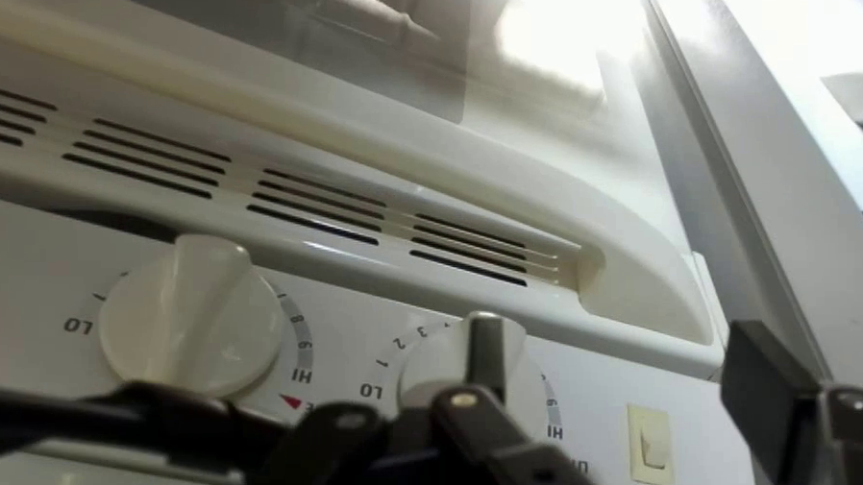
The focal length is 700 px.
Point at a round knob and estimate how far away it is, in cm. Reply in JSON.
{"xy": [190, 315], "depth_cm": 20.6}
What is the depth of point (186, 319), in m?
0.20
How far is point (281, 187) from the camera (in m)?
0.28
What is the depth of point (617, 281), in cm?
30.2
